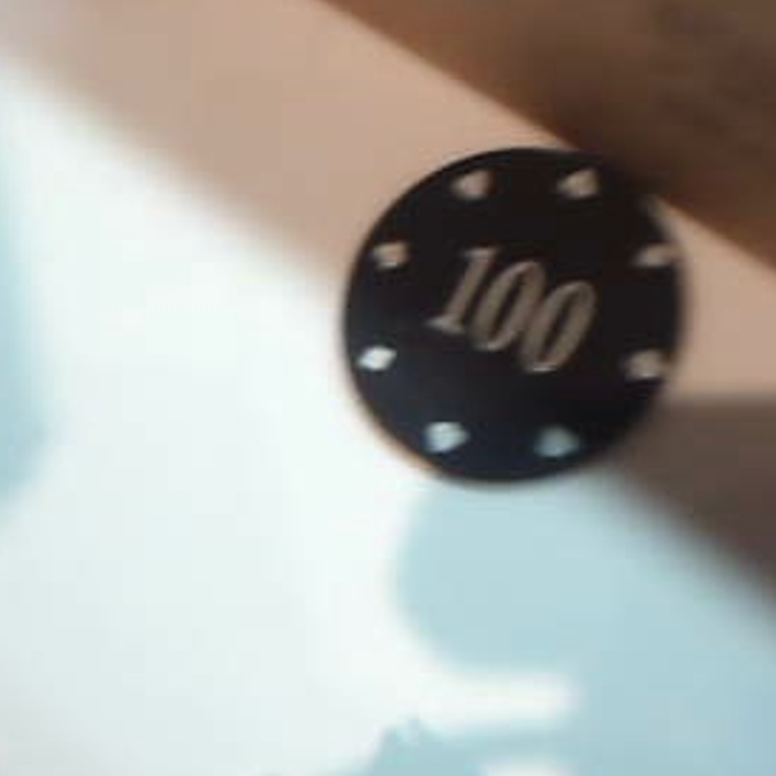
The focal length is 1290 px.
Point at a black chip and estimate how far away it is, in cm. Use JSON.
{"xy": [517, 300], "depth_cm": 14.3}
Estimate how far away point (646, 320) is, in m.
0.139
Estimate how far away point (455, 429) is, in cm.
14.1
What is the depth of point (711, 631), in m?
0.130
